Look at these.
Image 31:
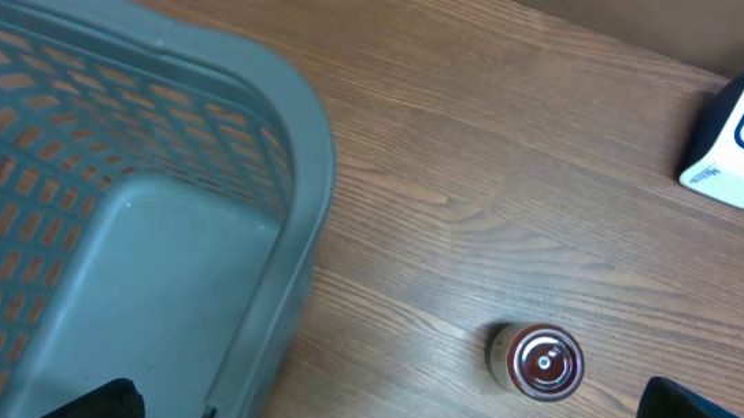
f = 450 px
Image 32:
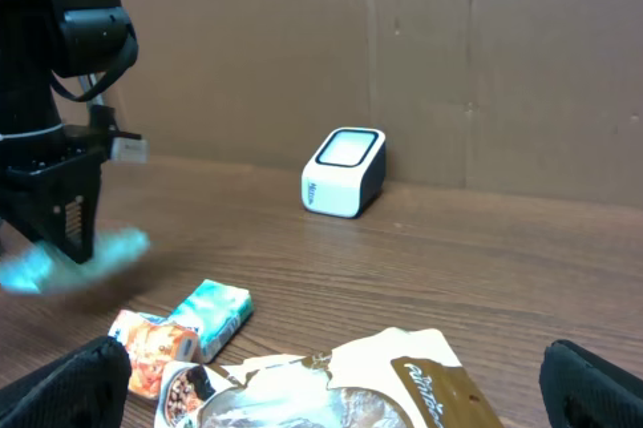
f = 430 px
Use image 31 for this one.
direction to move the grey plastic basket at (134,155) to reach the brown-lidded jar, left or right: right
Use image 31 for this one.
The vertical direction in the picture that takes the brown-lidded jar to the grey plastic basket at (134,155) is up.
